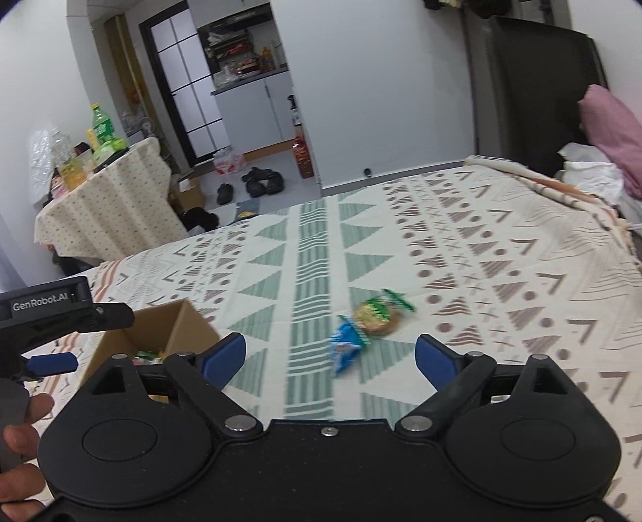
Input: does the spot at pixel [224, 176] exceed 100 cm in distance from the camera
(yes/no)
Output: yes
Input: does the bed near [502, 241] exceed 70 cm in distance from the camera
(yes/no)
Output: no
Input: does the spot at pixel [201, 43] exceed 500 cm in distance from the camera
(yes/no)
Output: no
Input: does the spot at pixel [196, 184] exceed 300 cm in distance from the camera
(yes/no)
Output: no
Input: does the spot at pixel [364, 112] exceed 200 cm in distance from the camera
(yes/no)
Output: no
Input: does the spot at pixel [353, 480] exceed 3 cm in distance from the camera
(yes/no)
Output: yes
